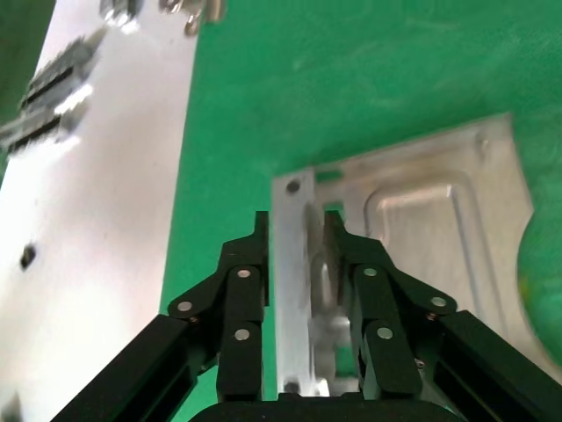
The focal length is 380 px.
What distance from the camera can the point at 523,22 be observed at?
20.3cm

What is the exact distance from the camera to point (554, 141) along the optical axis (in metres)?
0.181

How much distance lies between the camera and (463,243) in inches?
7.15

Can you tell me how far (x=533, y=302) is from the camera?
16.8 cm

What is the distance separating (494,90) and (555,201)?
65 mm

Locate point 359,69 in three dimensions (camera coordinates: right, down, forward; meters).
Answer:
(0.048, -0.088, 0.239)

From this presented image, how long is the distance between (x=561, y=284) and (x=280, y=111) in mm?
180

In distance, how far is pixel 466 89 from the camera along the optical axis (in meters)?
0.206

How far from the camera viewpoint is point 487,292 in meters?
0.172

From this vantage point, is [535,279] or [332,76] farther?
[332,76]

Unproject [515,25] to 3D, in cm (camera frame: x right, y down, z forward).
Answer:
(12.3, -9.8, 20.5)

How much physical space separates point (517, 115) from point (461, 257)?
0.078 m

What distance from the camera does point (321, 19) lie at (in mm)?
259

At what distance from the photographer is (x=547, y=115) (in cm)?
18.7

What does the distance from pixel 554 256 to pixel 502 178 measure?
0.135 ft

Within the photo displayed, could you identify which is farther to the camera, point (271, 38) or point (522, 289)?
point (271, 38)

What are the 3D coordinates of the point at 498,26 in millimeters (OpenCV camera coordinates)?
(117, -99, 208)

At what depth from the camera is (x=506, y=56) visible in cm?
20.2

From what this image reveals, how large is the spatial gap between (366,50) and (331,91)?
3.3 cm

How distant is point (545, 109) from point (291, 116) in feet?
0.451
